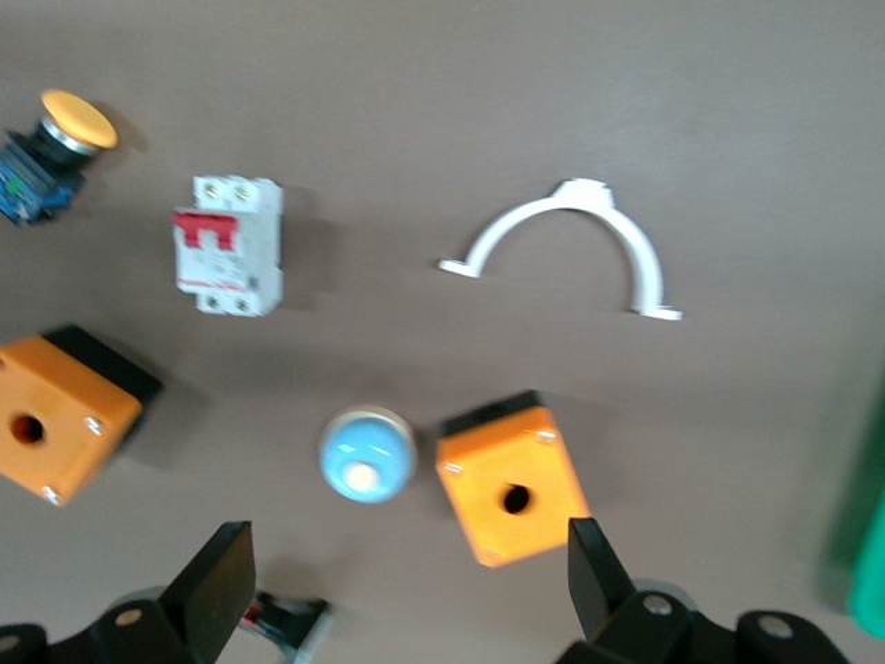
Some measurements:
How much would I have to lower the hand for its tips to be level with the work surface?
about 0.207 m
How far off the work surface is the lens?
about 0.349 m
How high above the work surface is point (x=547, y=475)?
about 0.063 m
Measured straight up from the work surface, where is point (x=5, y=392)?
about 0.066 m
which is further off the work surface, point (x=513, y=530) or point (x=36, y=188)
point (x=513, y=530)
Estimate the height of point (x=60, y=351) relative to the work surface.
about 0.033 m
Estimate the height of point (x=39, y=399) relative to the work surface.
about 0.066 m
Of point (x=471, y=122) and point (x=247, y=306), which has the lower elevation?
point (x=471, y=122)
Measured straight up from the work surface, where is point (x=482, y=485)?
about 0.063 m
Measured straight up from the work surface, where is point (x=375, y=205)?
about 0.000 m
